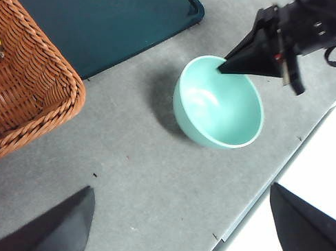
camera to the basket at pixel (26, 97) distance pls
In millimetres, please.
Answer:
355 mm.
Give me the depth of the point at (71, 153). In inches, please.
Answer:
14.1 in.
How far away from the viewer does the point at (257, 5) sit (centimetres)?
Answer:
59.0 cm.
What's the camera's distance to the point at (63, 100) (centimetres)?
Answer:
32.3 cm.
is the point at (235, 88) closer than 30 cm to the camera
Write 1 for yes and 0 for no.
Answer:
0
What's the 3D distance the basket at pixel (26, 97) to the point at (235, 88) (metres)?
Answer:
0.258 m.
